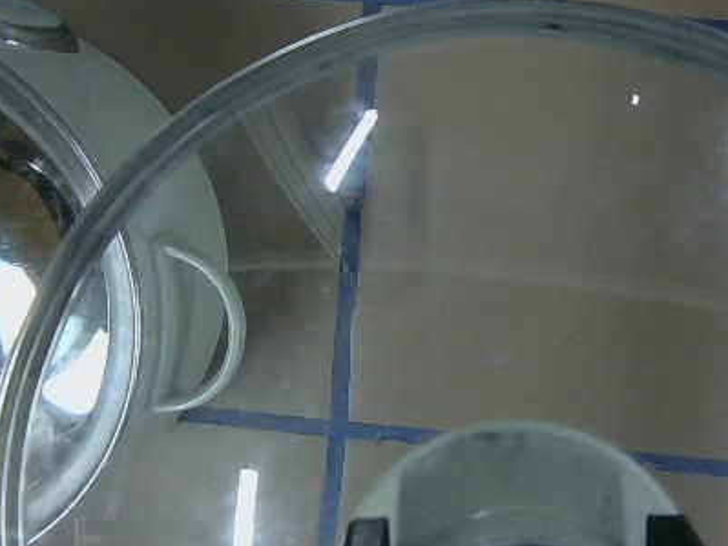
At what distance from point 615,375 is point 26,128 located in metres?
0.313

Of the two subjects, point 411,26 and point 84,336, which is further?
point 84,336

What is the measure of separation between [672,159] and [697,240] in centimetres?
4.7

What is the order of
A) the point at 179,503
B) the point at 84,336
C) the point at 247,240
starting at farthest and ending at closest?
the point at 179,503, the point at 247,240, the point at 84,336

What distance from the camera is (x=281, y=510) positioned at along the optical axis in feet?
1.632

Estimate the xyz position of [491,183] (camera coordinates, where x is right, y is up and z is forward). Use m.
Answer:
(0.068, 0.047, 0.445)

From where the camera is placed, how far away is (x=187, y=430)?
49.5 centimetres

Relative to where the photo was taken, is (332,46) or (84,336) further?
(84,336)

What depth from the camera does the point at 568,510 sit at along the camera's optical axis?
154 millimetres

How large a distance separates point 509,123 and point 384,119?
0.216 feet

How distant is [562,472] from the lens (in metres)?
0.159

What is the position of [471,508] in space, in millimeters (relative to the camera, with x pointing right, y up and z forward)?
(20, -43, 154)

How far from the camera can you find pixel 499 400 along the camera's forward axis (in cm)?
46.9

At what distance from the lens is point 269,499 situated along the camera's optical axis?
1.631ft

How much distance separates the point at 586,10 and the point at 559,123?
0.251 metres

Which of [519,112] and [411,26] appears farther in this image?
[519,112]

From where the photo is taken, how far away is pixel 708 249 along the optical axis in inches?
17.26

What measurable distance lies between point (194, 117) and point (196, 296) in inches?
7.69

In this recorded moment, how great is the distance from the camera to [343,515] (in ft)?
1.619

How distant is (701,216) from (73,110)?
0.306 m

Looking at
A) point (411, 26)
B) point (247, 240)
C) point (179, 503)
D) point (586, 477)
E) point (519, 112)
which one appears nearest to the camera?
point (586, 477)

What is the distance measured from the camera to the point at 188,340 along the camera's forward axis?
381 mm

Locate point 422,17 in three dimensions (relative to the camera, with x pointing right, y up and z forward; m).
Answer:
(0.013, 0.057, 0.187)
